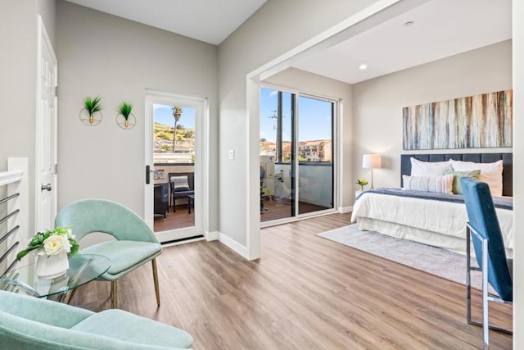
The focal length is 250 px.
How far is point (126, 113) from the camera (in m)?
2.98
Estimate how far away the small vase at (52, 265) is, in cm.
126.4
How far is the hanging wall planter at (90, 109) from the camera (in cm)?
278.2
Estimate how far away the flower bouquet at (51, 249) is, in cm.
125.6
